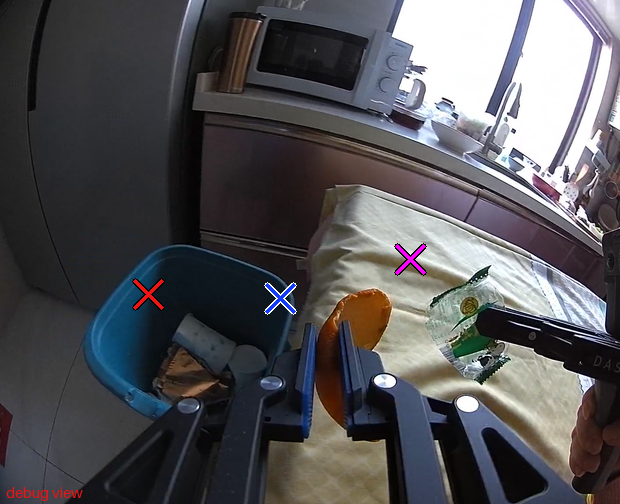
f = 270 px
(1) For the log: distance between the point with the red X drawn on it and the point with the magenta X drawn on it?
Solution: 12.4 inches
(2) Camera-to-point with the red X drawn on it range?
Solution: 11.1 inches
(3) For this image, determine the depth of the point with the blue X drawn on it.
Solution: 11.8 inches
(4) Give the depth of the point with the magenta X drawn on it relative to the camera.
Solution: 11.6 inches
